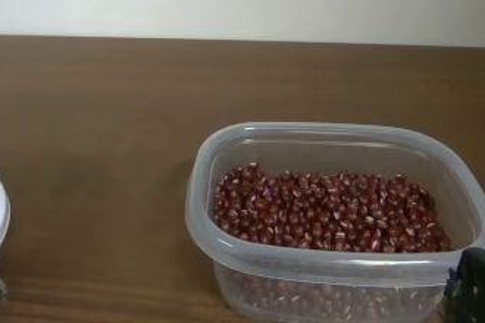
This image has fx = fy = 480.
Distance from the fingertips to the beans located at [327, 207]: 19.6 centimeters.
